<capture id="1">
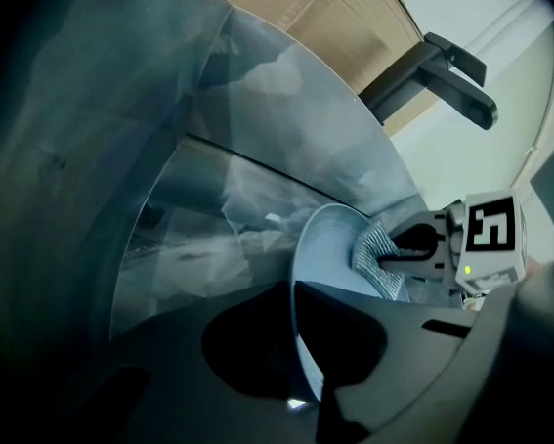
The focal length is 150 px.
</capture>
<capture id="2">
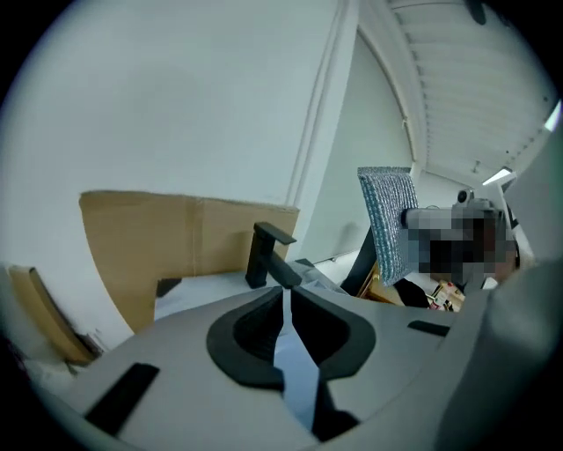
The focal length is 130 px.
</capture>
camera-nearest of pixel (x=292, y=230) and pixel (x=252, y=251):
Pixel (x=252, y=251).
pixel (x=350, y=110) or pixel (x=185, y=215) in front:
Pixel (x=185, y=215).
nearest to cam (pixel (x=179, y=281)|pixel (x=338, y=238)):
Pixel (x=179, y=281).
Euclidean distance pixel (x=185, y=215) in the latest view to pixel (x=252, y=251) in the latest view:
19 cm.
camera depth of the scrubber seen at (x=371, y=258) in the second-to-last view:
19 cm.
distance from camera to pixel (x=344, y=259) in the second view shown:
148 cm.
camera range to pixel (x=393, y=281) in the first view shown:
18 cm.
